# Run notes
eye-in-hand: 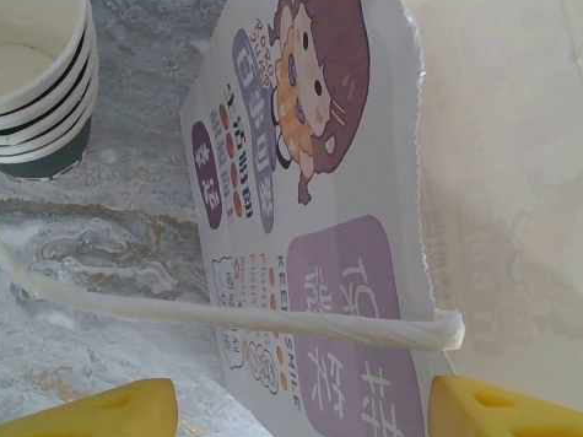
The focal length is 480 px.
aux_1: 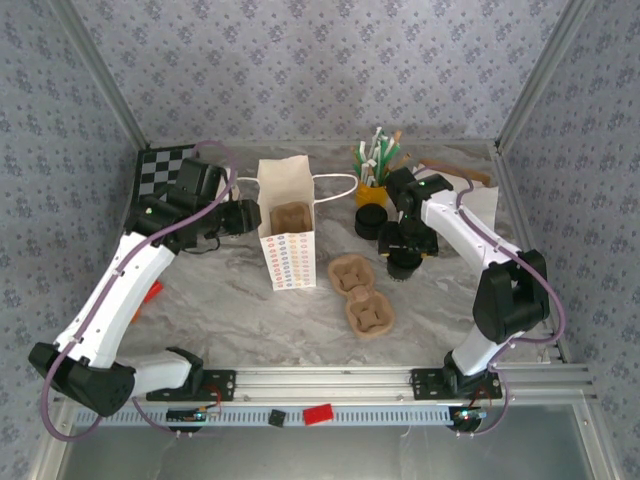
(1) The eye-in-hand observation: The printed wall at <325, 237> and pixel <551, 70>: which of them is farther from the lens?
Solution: pixel <551, 70>
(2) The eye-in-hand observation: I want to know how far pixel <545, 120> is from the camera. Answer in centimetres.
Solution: 20.5
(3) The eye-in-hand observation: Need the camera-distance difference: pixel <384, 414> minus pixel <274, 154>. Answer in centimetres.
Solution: -6.1
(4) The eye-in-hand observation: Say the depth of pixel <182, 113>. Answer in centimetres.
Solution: 35.2
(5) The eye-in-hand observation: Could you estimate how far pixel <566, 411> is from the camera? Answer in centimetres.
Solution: 7.3
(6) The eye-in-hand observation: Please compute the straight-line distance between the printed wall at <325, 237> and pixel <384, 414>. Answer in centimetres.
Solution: 5.1
